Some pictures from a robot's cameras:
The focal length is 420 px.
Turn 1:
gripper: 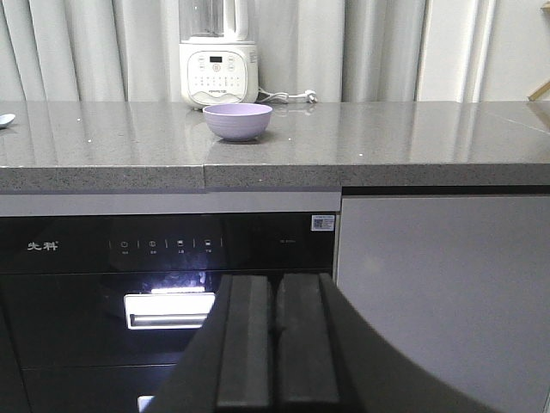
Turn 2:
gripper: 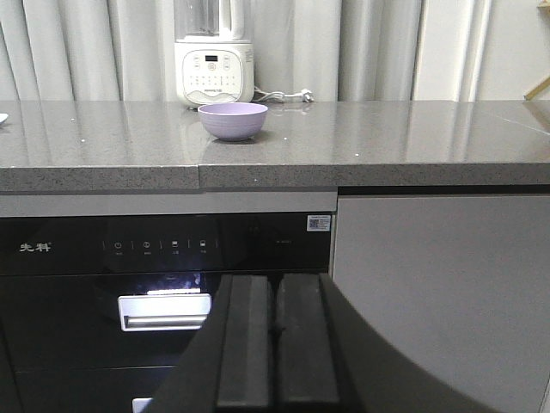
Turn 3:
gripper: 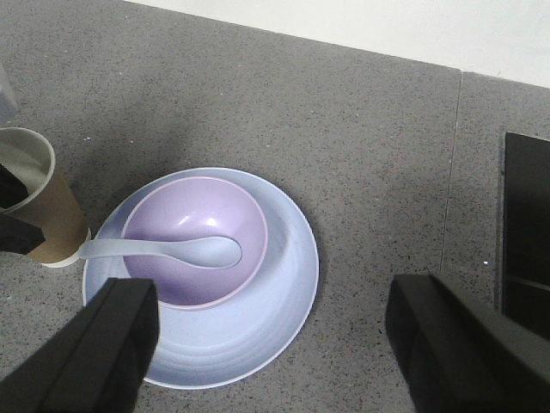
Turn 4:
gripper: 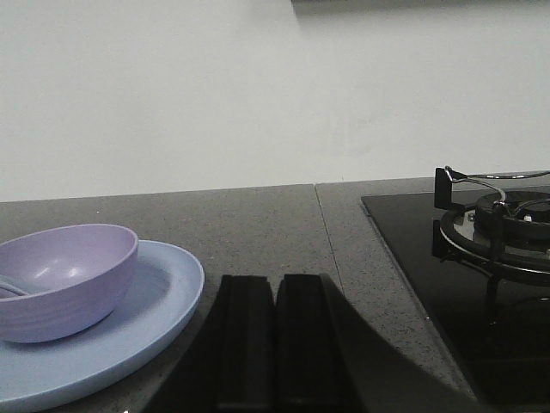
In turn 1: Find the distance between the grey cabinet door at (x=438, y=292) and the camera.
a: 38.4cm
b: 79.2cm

b

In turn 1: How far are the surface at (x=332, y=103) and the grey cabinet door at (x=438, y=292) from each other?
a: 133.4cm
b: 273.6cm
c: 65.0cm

c

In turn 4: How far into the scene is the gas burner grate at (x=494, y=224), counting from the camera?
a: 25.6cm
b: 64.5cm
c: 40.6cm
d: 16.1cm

c

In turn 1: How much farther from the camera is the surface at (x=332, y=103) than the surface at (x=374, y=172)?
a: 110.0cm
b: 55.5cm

b

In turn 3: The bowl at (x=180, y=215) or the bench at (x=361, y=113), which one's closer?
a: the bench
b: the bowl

b

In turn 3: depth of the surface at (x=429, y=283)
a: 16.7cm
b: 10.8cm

b

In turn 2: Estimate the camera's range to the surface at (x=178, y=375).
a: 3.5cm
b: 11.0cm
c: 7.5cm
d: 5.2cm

c

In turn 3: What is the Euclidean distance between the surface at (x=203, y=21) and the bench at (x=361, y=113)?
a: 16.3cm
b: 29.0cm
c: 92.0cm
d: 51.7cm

b

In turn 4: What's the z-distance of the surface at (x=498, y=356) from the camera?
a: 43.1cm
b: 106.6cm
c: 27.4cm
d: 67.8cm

c

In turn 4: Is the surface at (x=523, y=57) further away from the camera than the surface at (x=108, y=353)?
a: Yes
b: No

a

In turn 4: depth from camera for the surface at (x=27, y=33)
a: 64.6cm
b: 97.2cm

a

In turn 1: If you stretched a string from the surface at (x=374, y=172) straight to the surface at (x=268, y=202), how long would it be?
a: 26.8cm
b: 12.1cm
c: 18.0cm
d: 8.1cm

c

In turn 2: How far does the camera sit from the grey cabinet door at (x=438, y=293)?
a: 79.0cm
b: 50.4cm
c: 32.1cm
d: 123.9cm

a

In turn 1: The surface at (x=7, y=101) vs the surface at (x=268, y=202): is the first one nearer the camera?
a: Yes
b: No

b

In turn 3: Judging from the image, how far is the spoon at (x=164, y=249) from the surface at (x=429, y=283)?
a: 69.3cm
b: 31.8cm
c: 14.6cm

b

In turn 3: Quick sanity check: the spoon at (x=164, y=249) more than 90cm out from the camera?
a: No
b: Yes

a

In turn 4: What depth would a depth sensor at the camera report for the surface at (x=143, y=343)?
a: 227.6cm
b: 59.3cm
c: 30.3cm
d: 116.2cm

c

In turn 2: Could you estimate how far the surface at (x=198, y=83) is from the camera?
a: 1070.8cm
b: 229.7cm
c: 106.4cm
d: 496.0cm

c

